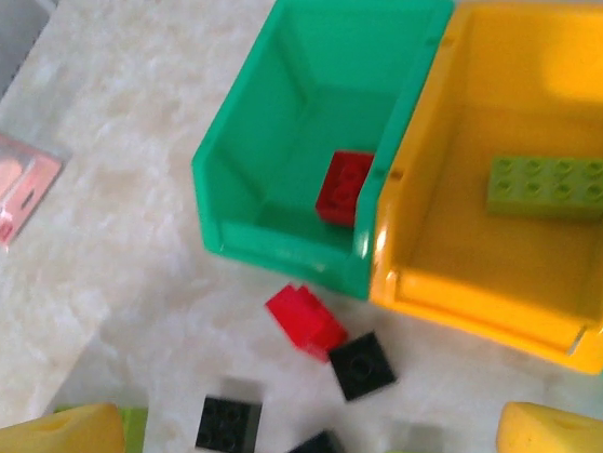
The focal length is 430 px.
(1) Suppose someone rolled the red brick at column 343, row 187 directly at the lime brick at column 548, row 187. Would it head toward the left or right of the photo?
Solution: right
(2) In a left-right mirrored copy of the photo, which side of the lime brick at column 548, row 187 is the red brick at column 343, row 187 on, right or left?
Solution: right
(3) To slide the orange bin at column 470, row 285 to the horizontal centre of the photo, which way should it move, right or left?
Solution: left
